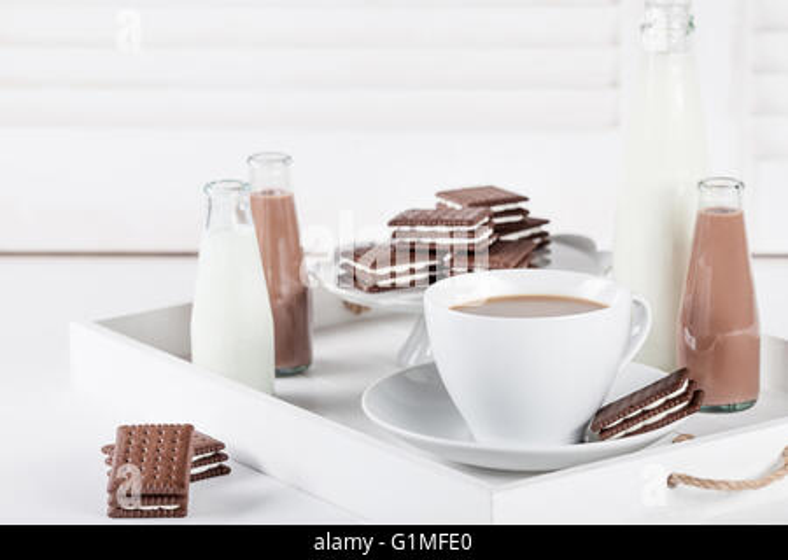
What's the z-distance of the glass bottle of chocolate milk at x=720, y=303 from the camera, in meters? Use a full sentence. Answer: The estimated depth of the glass bottle of chocolate milk at x=720, y=303 from the camera is 1.24 meters.
the depth at the tall bottle of milk at x=232, y=293, in meters? Use a full sentence. Answer: From the lens, the tall bottle of milk at x=232, y=293 is about 1.28 meters away.
Please give distance of the point at x=279, y=219 from the white coffee cup at x=531, y=354. Use meters. Use a full sentence. Answer: Between the point at x=279, y=219 and the white coffee cup at x=531, y=354, the distance is 0.28 meters.
